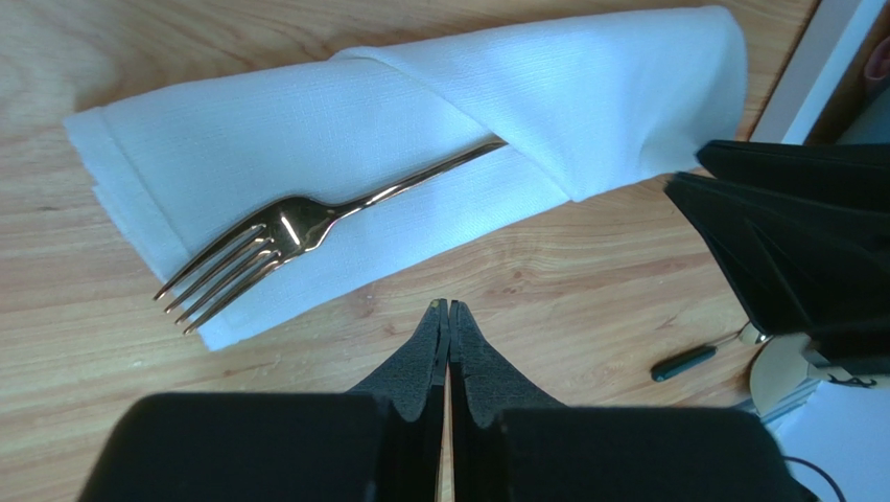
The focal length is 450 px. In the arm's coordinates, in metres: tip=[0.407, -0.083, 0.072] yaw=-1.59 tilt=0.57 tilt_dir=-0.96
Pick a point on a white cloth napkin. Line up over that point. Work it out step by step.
White cloth napkin: pixel (607, 93)
Going straight down, the gripper lands at: (396, 246)
Offset right in the image ≈ 0.097 m
Offset up in the image ≈ 0.053 m
Image right, in the arm's axes = (cos(yaw), sin(yaw)) = (cos(-1.59), sin(-1.59)) = (-0.019, -1.000)
Image up, in the arm's axes = (-sin(yaw), cos(yaw)) = (1.000, -0.019)
Move = offset right × image right + offset up × image up = 0.097 × (-0.019, -1.000) + 0.053 × (1.000, -0.019) = (0.051, -0.098) m
New position = tip + move = (0.407, -0.083) + (0.051, -0.098) = (0.458, -0.181) m
Length of the move = √(0.051² + (-0.098)²) = 0.110 m
Lined up before the move (within 0.02 m)? 0.110 ≥ 0.02, so no
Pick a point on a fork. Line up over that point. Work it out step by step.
Fork: pixel (285, 229)
Going straight down, the gripper lands at: (396, 246)
Offset right in the image ≈ -0.041 m
Offset up in the image ≈ 0.018 m
Image right, in the arm's axes = (cos(yaw), sin(yaw)) = (cos(-1.59), sin(-1.59)) = (-0.019, -1.000)
Image up, in the arm's axes = (-sin(yaw), cos(yaw)) = (1.000, -0.019)
Move = offset right × image right + offset up × image up = -0.041 × (-0.019, -1.000) + 0.018 × (1.000, -0.019) = (0.019, 0.041) m
New position = tip + move = (0.407, -0.083) + (0.019, 0.041) = (0.426, -0.042) m
Length of the move = √(0.019² + 0.041²) = 0.045 m
Lined up before the move (within 0.02 m)? 0.045 ≥ 0.02, so no
